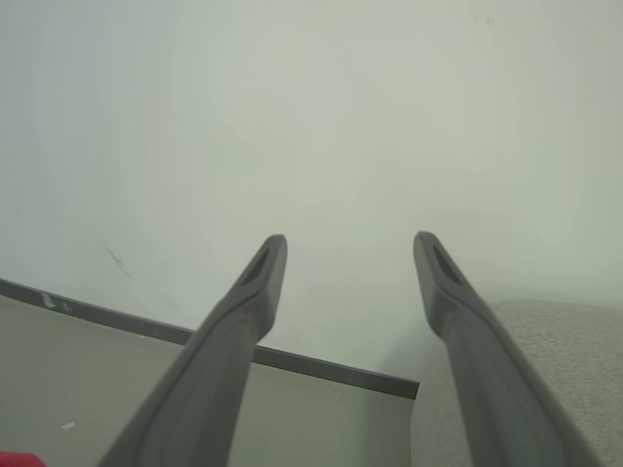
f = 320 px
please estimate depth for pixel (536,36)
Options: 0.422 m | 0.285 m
0.285 m
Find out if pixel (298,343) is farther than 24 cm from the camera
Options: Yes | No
Yes
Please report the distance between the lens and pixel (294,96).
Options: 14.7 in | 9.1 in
14.7 in
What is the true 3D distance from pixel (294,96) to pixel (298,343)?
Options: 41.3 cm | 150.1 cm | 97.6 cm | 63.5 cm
41.3 cm
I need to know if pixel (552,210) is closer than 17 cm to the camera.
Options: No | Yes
No
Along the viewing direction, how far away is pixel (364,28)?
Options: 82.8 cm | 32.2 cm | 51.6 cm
32.2 cm
